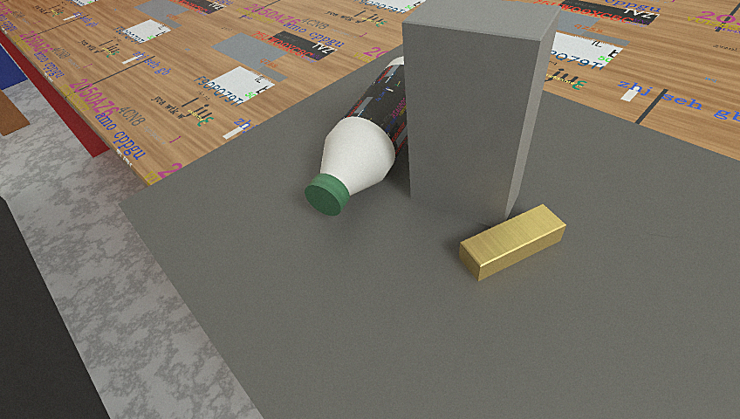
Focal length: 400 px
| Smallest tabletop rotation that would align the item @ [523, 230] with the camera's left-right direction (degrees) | 25° |
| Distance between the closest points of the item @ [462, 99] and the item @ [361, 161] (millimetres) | 20 mm |
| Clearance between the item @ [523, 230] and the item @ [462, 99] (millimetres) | 5 mm |
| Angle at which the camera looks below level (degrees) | 47° |
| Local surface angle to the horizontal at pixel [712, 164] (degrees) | 0° |
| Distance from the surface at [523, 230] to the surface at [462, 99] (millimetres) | 95 mm |
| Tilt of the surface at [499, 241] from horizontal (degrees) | 0° |
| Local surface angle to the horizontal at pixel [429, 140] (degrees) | 90° |
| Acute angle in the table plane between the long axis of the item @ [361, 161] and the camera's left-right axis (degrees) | 63° |
